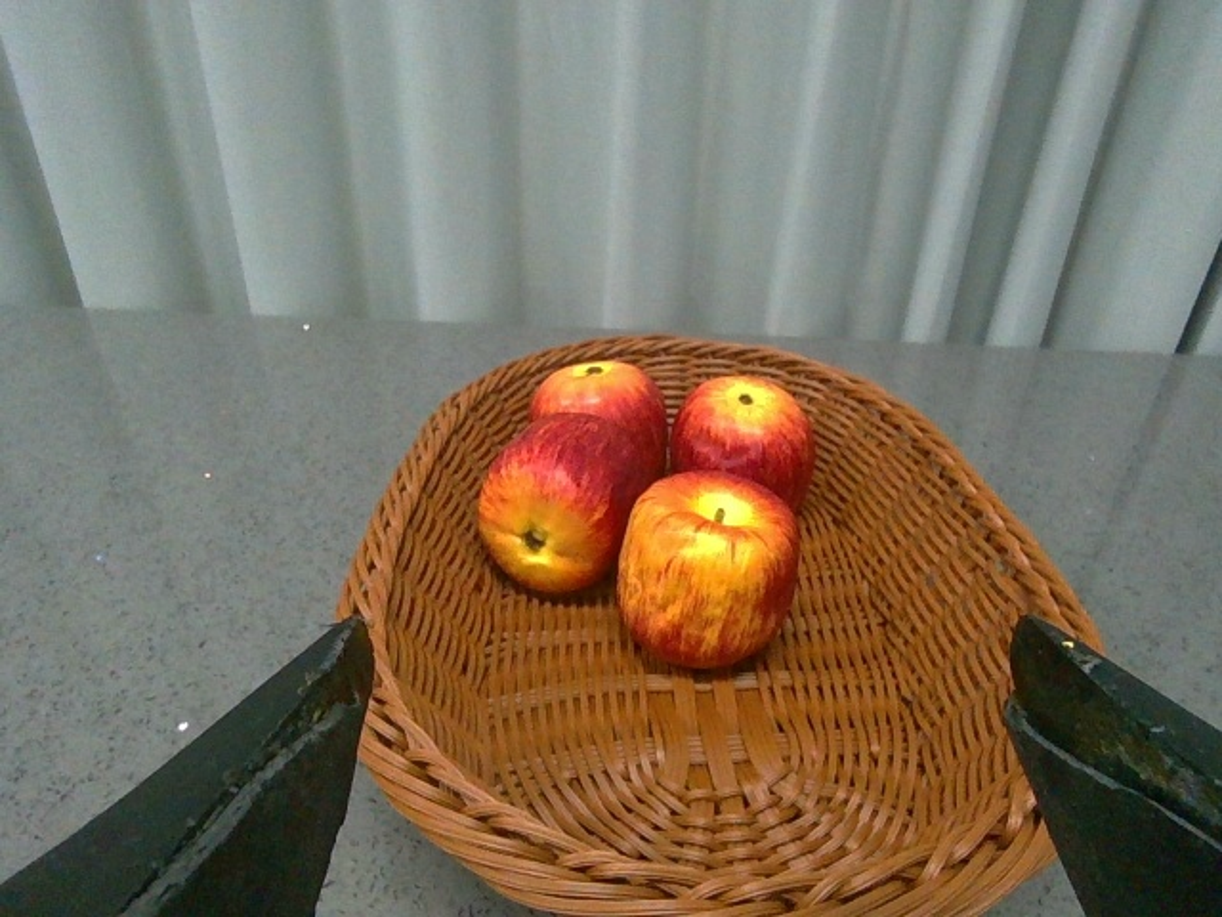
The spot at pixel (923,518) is 5 centimetres above the work surface.
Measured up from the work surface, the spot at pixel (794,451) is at 6 centimetres.
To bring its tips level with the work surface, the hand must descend 15 centimetres.
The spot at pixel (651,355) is 6 centimetres above the work surface.
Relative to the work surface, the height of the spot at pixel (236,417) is 0 centimetres.
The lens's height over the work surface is 22 centimetres.
